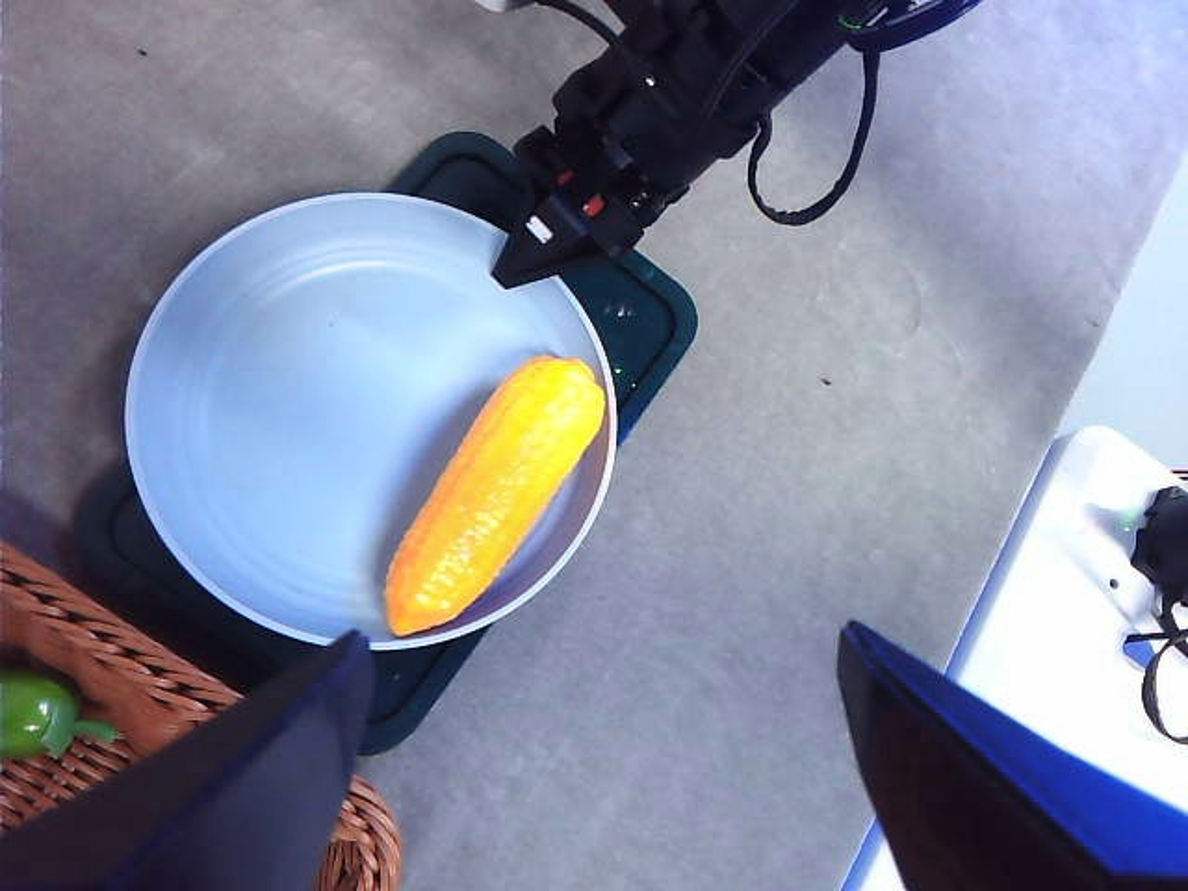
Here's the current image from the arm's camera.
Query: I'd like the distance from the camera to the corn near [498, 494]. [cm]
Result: Estimated at 34.6 cm.
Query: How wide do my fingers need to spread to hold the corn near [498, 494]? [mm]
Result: Maybe 45 mm.
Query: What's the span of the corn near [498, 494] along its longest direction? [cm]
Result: Looks like 13.8 cm.
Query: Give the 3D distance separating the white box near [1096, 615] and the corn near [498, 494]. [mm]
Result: About 331 mm apart.
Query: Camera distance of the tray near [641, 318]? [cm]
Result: 43.3 cm.
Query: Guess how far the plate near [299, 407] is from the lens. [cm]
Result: The depth is 37.9 cm.
